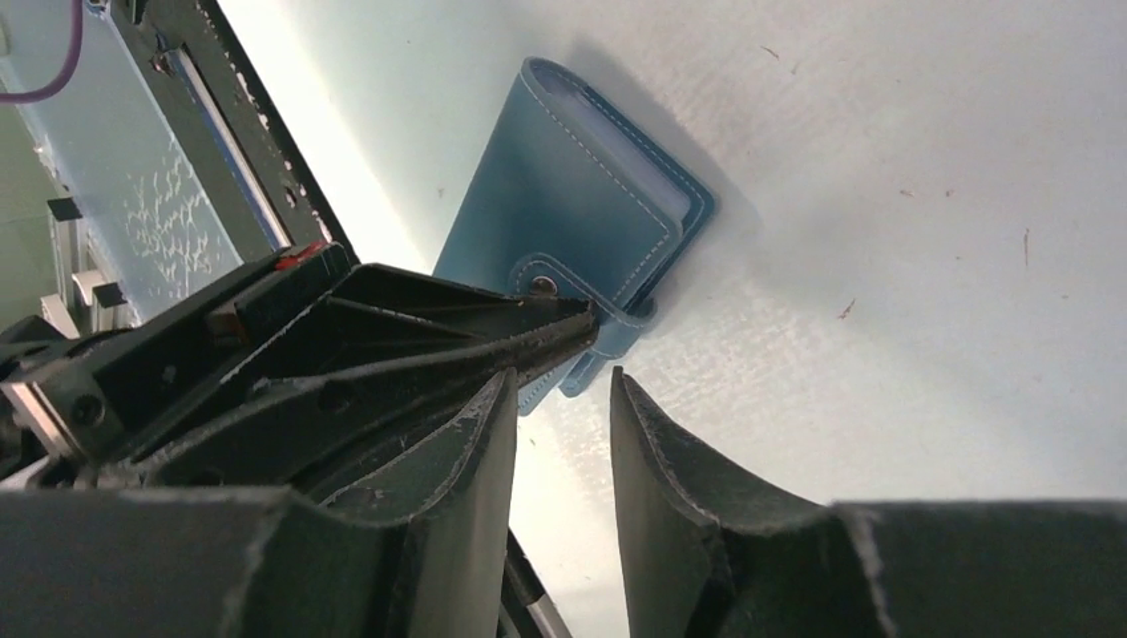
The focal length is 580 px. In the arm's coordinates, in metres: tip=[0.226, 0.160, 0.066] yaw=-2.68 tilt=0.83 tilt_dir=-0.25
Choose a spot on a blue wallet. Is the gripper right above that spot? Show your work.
Blue wallet: pixel (585, 212)
Going straight down, the gripper lands at: (674, 318)
Error right in the image ≈ -0.020 m
Error up in the image ≈ 0.037 m
Image right, in the arm's axes = (cos(yaw), sin(yaw)) = (cos(-2.68), sin(-2.68)) = (-0.895, -0.445)
Image up, in the arm's axes = (-sin(yaw), cos(yaw)) = (0.445, -0.895)
Move = error right * image right + error up * image up = -0.020 * (-0.895, -0.445) + 0.037 * (0.445, -0.895) = (0.034, -0.024) m
Goal = tip + move = (0.226, 0.160) + (0.034, -0.024) = (0.260, 0.136) m
Distance to move = sqrt(0.034^2 + (-0.024)^2) = 0.042 m
Lined up (within 0.02 m)? 0.042 >= 0.02, so no
